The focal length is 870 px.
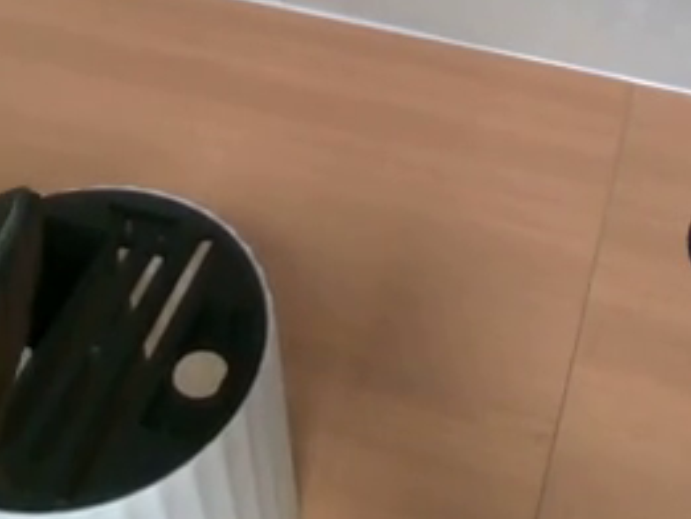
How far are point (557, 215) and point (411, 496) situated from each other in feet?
0.787

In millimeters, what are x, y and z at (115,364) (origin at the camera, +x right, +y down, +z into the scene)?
(-86, 39, 317)

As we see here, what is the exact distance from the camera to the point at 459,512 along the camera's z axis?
49.7 cm

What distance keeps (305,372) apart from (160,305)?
235 millimetres

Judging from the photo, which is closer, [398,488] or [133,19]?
[398,488]

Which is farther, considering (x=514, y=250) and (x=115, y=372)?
(x=514, y=250)

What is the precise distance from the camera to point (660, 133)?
0.672m

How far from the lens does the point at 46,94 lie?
748 millimetres

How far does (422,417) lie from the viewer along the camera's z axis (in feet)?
1.765

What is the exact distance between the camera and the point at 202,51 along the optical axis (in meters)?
0.751

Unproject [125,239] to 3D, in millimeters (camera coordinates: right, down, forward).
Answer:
(-90, -8, 350)

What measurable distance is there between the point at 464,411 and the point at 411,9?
14.60 inches

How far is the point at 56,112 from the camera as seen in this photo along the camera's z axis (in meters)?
0.737

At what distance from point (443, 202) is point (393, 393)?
0.165 meters

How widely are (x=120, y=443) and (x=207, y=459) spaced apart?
3.1 centimetres

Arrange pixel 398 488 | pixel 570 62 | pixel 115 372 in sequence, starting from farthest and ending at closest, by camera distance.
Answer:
1. pixel 570 62
2. pixel 398 488
3. pixel 115 372

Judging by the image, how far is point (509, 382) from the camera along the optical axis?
556 mm

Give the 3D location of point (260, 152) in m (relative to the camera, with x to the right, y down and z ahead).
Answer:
(-0.069, -0.085, 0.689)

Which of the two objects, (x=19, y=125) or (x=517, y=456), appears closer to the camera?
(x=517, y=456)

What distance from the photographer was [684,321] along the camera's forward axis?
0.583 meters

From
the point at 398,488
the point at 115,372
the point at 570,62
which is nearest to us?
the point at 115,372

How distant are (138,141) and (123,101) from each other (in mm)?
48

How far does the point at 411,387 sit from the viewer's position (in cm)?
55.3
